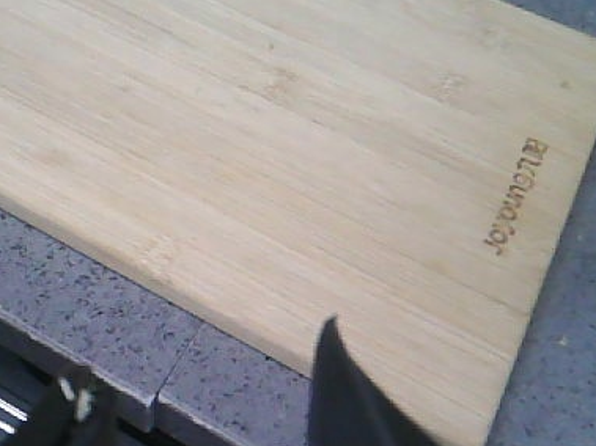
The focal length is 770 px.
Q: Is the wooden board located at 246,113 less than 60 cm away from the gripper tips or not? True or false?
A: True.
